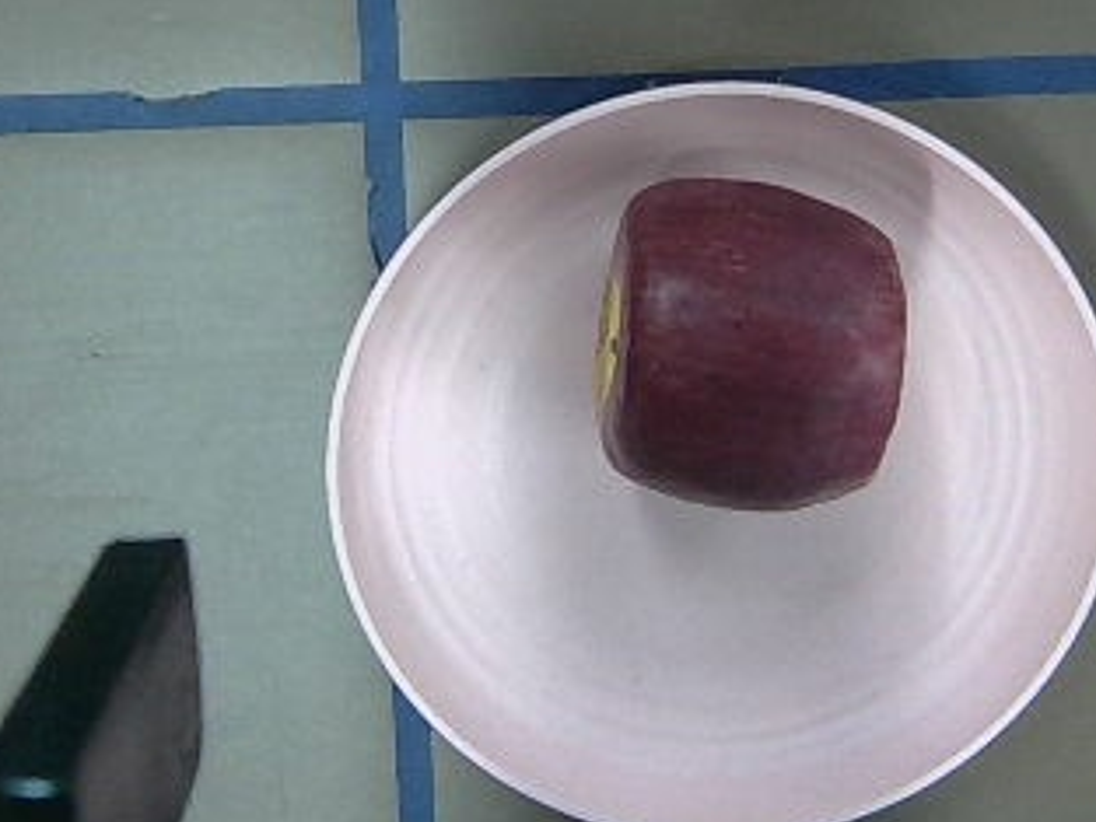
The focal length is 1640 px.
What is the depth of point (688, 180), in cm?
38.3
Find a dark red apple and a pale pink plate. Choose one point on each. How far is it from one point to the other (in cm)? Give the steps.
Dark red apple: at (758, 341), depth ≈ 34.8 cm
Pale pink plate: at (712, 697), depth ≈ 43.8 cm
Offset across the image ≈ 10.4 cm
Depth offset = 43.8 − 34.8 = 9.0 cm
Distance = √(offset across the image² + depth offset²) = √(10.4² + 9.0²) = 13.8 cm
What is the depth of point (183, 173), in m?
0.422
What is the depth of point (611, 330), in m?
0.380
